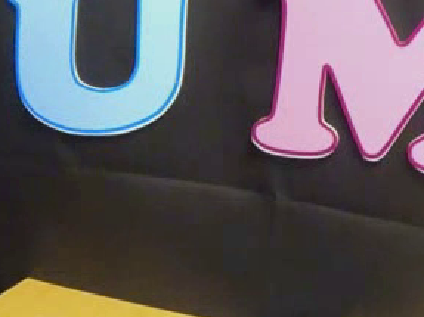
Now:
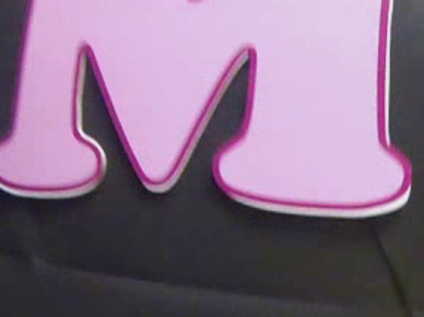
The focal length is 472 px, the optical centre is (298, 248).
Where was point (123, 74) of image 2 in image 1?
[353, 88]
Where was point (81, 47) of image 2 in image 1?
[324, 67]
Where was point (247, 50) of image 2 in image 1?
out of view
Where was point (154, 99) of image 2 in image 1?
[373, 106]
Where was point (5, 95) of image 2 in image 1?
[263, 89]
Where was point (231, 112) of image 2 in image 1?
[421, 120]
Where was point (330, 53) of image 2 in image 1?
out of view
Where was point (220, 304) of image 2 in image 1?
[400, 232]
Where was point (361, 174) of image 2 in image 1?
out of view
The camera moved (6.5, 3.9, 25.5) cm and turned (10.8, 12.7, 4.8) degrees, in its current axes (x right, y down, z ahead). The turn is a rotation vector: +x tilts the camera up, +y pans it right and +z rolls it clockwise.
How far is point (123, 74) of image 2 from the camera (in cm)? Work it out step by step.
In image 1: (353, 88)
Lens distortion: too large to triangulate
Estimated depth ≈ 33.2 cm
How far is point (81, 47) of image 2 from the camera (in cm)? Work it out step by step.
In image 1: (324, 67)
Lens distortion: too large to triangulate
Estimated depth ≈ 32.5 cm
